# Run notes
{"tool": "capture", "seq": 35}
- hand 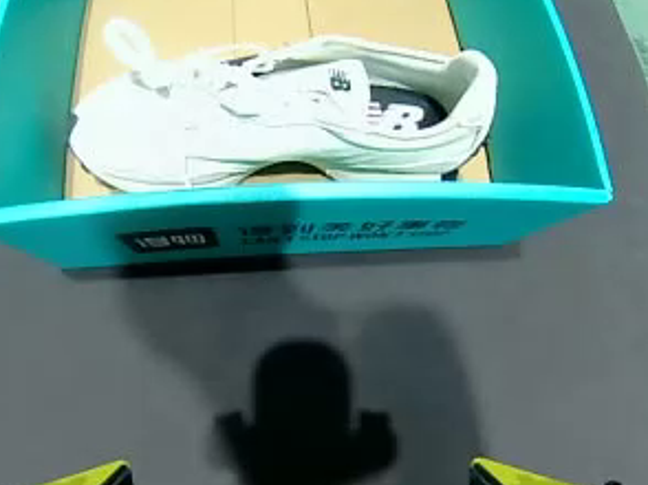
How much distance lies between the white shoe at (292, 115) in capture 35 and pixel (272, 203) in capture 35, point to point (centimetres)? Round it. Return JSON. {"estimate_cm": 6}
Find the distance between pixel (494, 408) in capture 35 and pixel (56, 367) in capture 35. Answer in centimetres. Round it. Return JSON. {"estimate_cm": 35}
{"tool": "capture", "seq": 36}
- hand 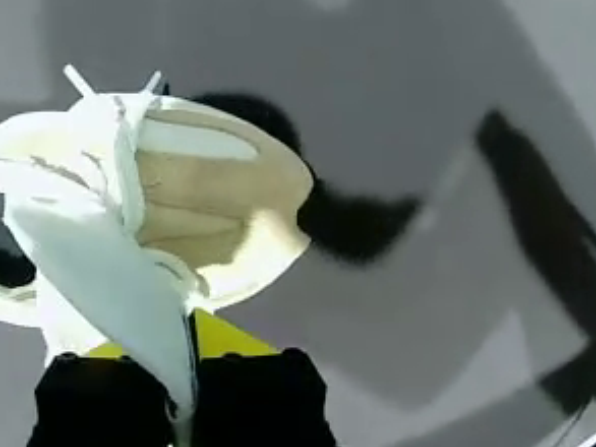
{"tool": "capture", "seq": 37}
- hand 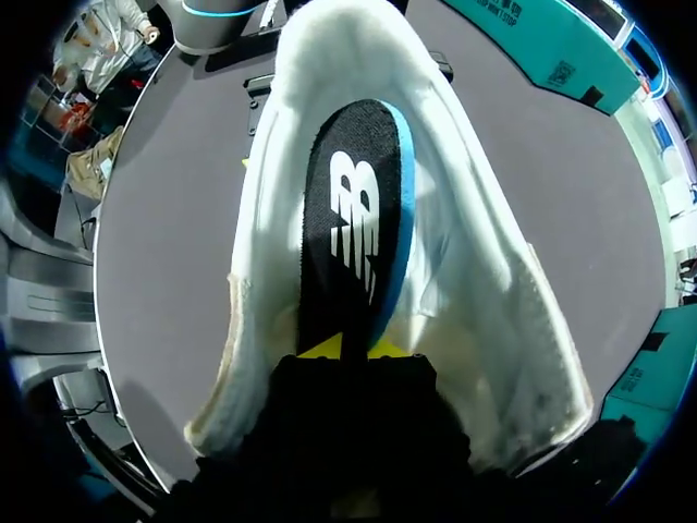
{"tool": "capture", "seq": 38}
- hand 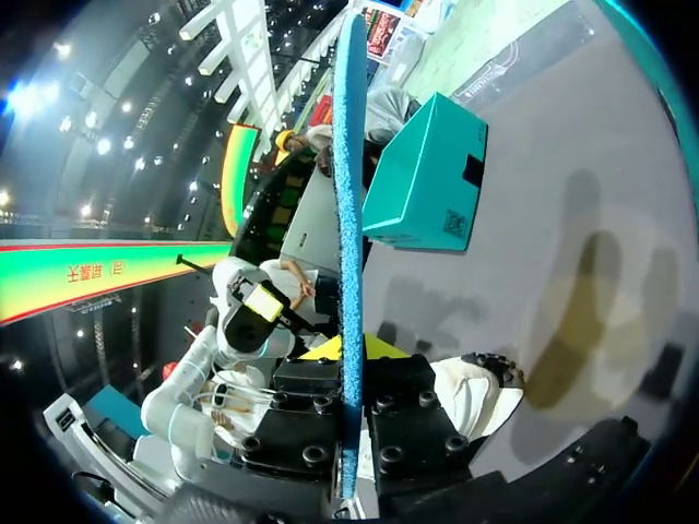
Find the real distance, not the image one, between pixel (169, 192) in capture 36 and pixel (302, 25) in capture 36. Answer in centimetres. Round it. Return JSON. {"estimate_cm": 12}
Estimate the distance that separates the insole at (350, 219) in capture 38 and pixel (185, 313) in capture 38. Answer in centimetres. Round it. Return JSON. {"estimate_cm": 785}
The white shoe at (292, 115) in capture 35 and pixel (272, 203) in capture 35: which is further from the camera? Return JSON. {"estimate": "white shoe at (292, 115) in capture 35"}
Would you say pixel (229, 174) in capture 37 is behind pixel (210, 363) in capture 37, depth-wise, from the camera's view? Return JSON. {"estimate": true}
